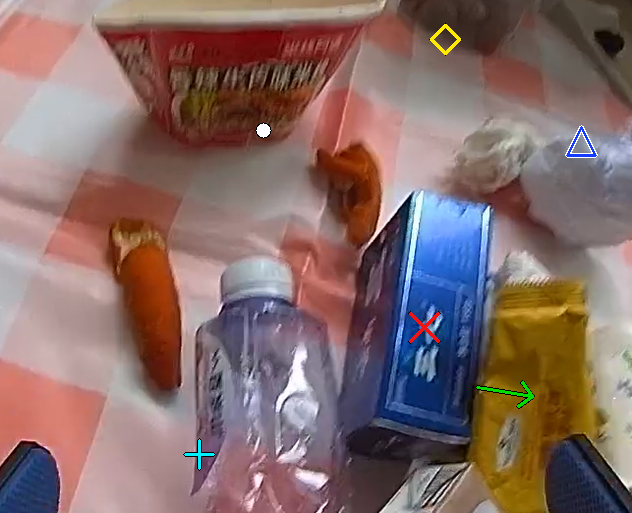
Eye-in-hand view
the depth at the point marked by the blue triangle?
323 millimetres.

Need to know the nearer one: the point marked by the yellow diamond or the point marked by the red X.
The point marked by the red X.

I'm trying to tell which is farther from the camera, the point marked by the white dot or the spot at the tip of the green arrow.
The point marked by the white dot.

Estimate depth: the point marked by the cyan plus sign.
220 millimetres.

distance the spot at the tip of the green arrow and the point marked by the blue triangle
163 millimetres.

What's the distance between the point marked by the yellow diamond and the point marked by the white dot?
197 millimetres.

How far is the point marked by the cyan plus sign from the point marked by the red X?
102 millimetres.

